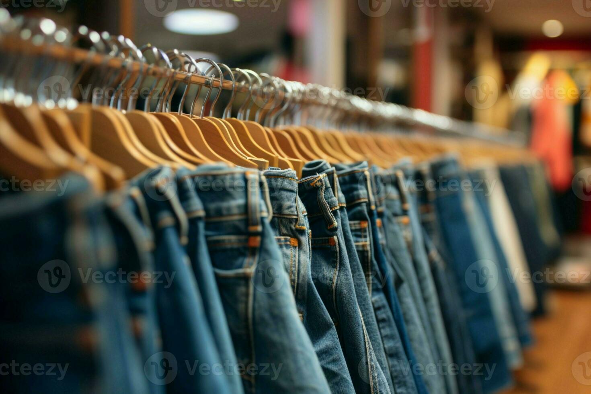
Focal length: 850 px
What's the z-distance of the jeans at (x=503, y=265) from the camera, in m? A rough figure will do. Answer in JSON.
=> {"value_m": 2.3}
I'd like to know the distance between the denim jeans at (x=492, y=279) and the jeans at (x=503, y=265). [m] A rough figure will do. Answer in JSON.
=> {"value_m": 0.2}
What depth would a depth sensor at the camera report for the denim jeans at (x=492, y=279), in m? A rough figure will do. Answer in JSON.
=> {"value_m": 2.1}
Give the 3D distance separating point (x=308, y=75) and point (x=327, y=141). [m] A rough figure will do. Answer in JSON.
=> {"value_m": 1.4}
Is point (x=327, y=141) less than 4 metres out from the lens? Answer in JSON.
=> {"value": true}
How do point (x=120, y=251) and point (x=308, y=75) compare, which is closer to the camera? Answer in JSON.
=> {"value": "point (x=120, y=251)"}
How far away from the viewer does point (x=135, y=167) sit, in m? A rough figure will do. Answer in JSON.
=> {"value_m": 1.2}
